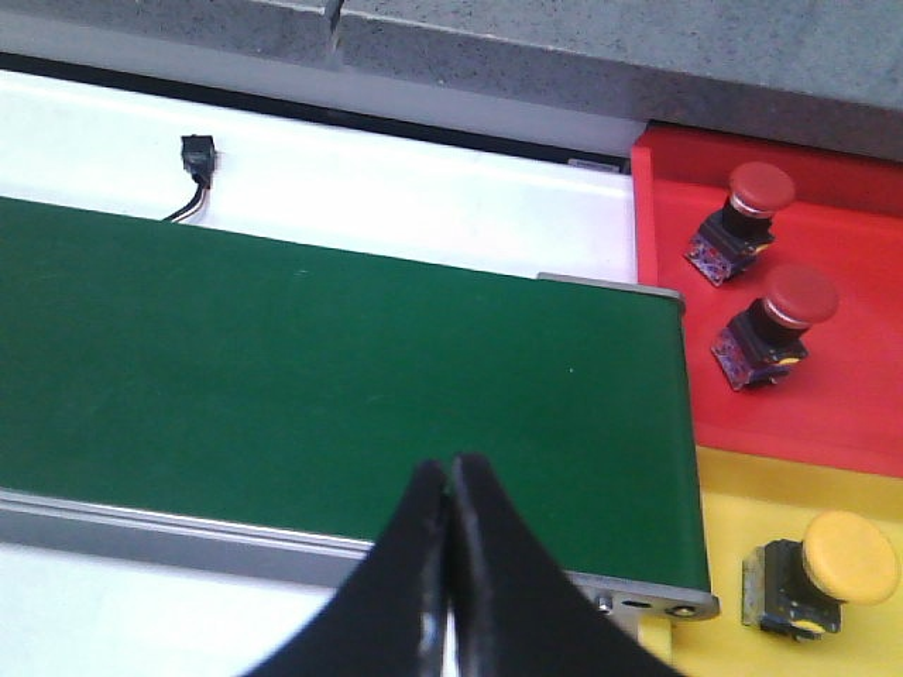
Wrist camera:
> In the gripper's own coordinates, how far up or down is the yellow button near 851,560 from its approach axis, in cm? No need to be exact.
Shift 12 centimeters down.
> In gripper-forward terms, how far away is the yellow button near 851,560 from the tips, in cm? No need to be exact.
13 centimeters forward.
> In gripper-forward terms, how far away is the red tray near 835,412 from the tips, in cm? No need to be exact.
27 centimeters forward.
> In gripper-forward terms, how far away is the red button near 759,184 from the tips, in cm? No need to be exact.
31 centimeters forward.
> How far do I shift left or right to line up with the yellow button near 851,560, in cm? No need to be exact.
16 centimeters to the right, more or less.
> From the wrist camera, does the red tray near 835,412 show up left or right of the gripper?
right
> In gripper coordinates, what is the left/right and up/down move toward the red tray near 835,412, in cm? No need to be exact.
Move 22 centimeters to the right and 12 centimeters down.
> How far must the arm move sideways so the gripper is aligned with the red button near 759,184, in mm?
Roughly 177 millimeters to the right.
